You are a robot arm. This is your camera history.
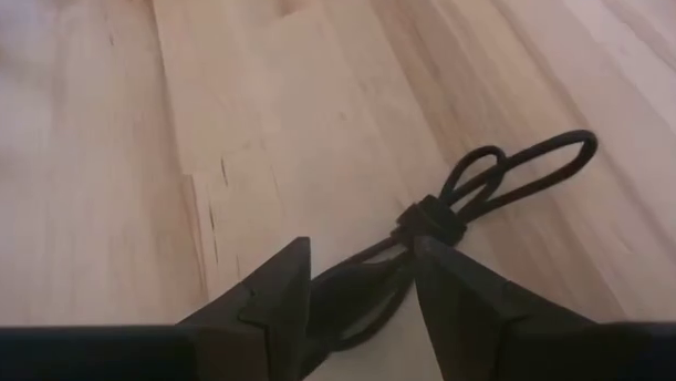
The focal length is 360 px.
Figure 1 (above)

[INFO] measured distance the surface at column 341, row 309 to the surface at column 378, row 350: 1.9 centimeters
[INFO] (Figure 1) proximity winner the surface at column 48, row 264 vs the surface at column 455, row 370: The surface at column 455, row 370
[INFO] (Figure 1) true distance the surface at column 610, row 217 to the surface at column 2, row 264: 26.8 centimeters
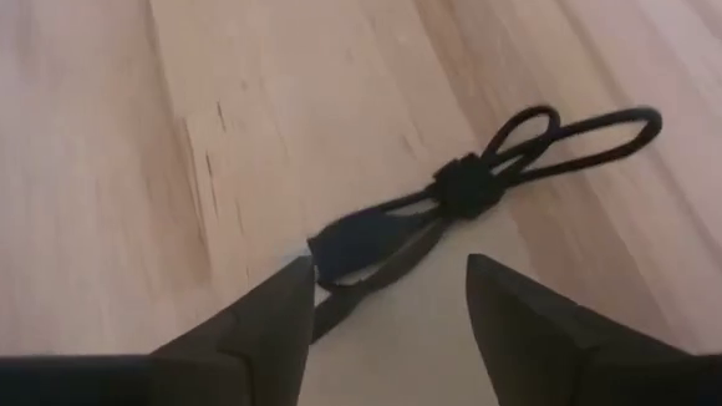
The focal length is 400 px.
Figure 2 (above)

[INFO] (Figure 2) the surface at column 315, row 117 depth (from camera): 16.1 centimeters
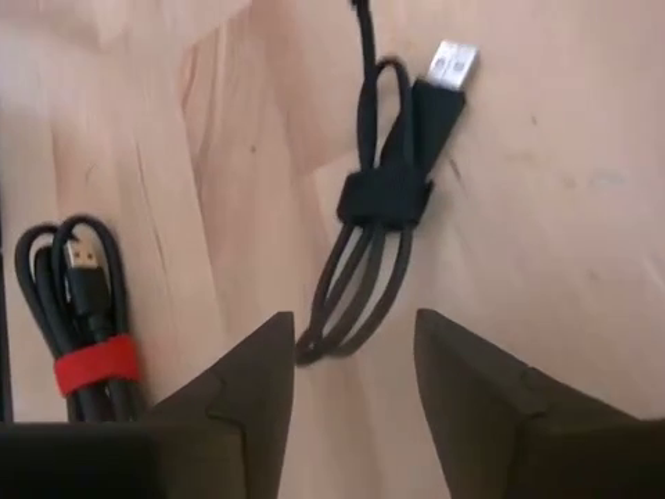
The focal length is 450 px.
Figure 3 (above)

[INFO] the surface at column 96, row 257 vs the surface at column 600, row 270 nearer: The surface at column 600, row 270
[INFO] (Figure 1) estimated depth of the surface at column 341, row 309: 12.4 centimeters
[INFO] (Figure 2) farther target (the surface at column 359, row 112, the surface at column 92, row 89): The surface at column 92, row 89
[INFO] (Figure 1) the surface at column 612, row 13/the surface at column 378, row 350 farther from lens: The surface at column 612, row 13
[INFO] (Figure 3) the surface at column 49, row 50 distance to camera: 24.6 centimeters
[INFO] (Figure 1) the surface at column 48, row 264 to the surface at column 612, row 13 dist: 27.4 centimeters
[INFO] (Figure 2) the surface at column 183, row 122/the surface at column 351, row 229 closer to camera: The surface at column 351, row 229
